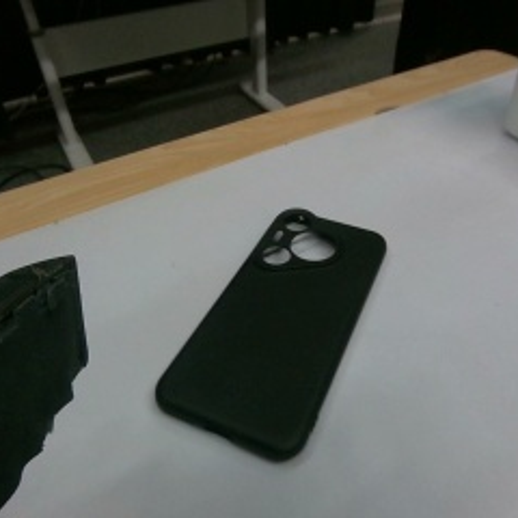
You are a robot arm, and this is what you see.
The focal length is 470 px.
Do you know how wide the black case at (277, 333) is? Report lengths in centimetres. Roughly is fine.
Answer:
7 centimetres
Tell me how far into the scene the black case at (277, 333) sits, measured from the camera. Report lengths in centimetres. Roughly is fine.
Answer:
25 centimetres
